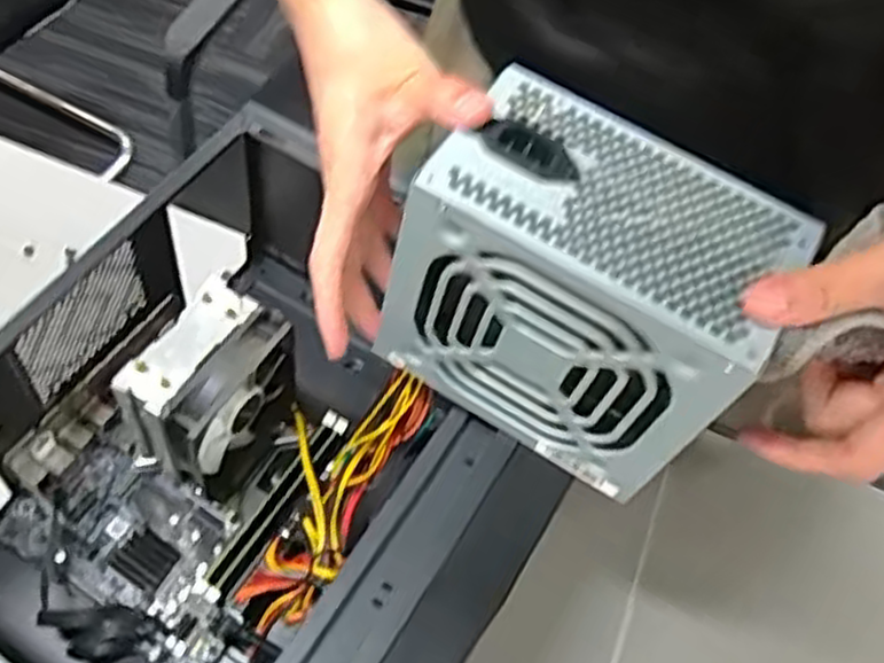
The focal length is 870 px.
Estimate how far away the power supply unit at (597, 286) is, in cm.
40.6
